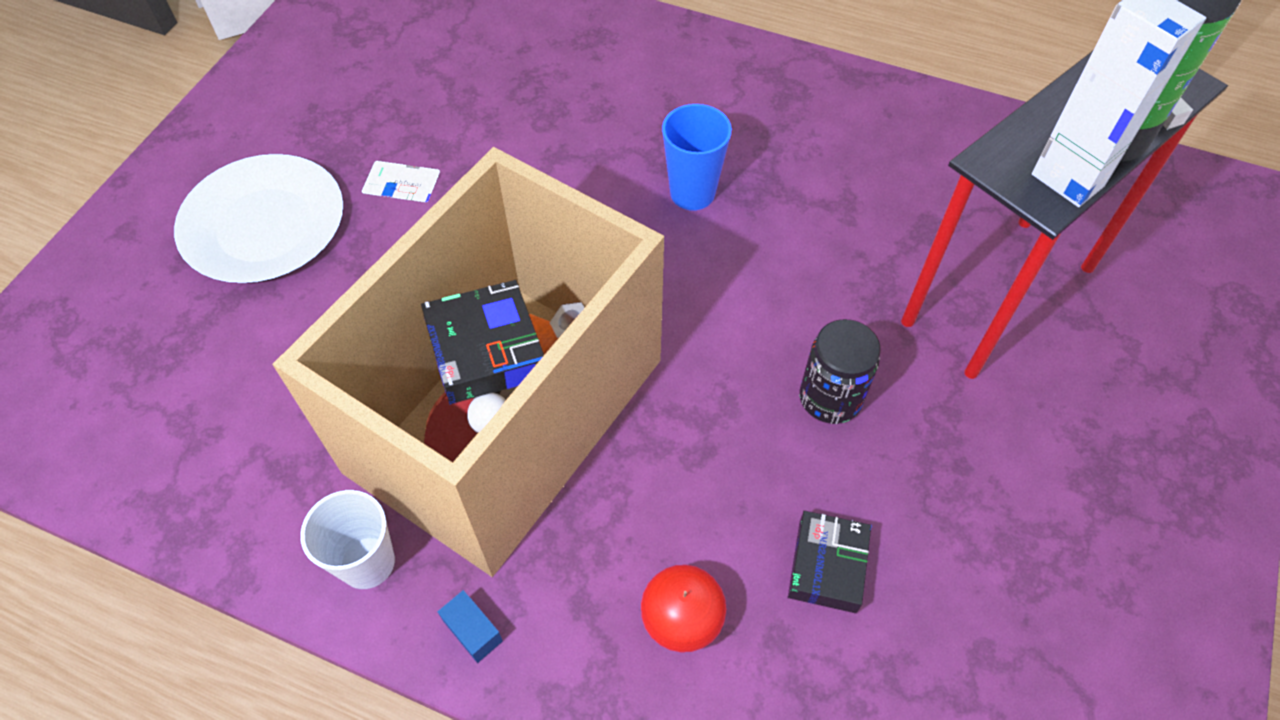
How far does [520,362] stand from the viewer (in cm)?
87.1

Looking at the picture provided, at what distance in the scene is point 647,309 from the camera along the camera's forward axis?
948 millimetres

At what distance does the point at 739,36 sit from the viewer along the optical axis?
135.1cm

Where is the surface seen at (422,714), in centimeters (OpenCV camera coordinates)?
(-33.0, 53.8, 146.0)

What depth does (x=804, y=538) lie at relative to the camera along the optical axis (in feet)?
3.06

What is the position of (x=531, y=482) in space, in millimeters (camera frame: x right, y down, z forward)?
(-102, 115, 906)

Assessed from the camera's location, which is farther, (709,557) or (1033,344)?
(1033,344)

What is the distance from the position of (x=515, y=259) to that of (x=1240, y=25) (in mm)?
2070

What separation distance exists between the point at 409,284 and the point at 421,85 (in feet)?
1.64

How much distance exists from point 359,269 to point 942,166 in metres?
0.73

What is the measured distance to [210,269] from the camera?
112.0 centimetres

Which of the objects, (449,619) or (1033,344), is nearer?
(449,619)

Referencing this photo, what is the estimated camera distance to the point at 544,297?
43.05 inches

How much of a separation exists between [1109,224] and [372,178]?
34.43 inches

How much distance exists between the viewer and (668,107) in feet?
4.20

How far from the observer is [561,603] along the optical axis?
3.053ft

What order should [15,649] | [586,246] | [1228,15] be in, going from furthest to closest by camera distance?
[15,649], [586,246], [1228,15]
